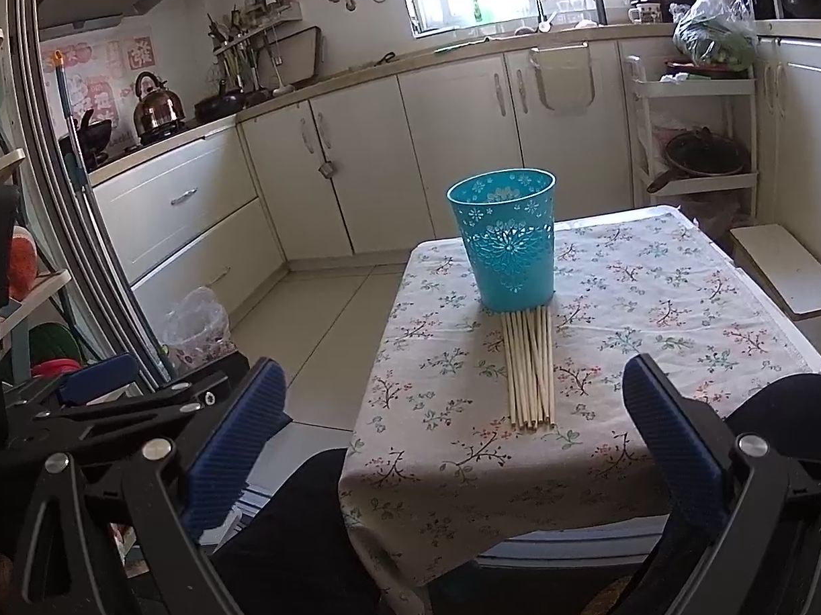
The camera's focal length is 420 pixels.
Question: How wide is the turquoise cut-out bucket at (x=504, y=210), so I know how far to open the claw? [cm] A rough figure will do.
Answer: 11cm

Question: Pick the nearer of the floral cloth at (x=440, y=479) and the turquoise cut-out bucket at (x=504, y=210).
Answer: the floral cloth

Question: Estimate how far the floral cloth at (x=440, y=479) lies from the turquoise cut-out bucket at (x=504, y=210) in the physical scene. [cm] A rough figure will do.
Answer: 29cm

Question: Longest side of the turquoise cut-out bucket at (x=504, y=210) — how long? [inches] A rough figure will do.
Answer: 8in

